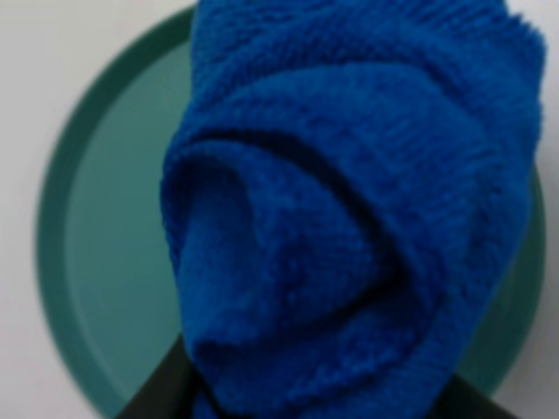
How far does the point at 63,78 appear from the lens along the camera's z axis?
1.039 ft

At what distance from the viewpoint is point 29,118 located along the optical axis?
318mm
